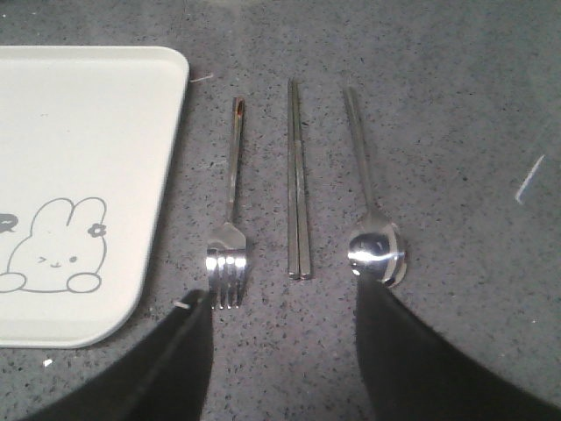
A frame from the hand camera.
Between point (20, 379) and point (451, 367), the one more in the foreground is point (451, 367).
The Euclidean distance from point (463, 35) to point (150, 51) measures 29 centimeters.
Comparing point (549, 219) with point (491, 32), the nearer to the camera is point (549, 219).
The camera sees point (213, 363) at a depth of 24 centimeters.
The distance between the camera and point (463, 35) comes out to 41 centimeters.
Judging by eye, point (150, 51) is 39 centimeters from the camera.
